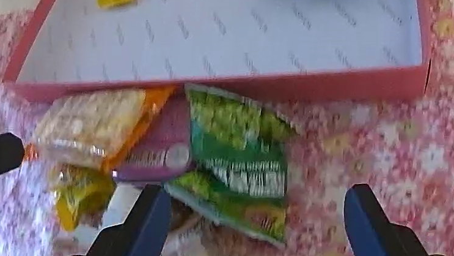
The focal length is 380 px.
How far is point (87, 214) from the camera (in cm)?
18.6
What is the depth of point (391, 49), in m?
0.194
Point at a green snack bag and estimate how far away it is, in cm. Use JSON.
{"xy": [198, 190], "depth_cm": 16.0}
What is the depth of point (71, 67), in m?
0.260
